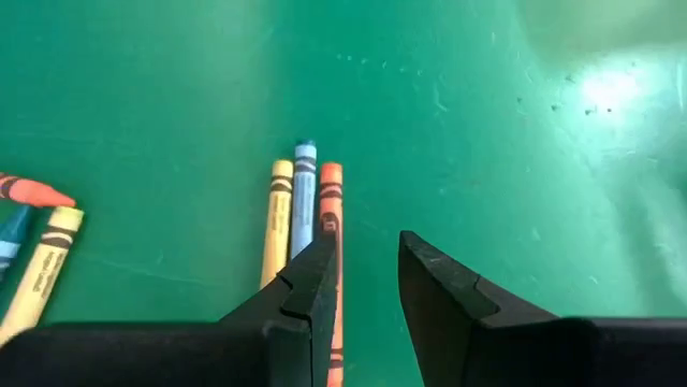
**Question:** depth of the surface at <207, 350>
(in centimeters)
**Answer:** Around 3.4 centimeters.

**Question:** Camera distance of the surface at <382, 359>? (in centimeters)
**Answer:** Around 12.8 centimeters.

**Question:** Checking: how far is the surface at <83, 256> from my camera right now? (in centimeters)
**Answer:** Around 12.3 centimeters.

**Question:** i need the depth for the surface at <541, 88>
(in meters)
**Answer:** Around 0.174 meters.

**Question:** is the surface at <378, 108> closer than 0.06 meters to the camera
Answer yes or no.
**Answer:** No.

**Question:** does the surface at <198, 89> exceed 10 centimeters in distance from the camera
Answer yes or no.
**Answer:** Yes.

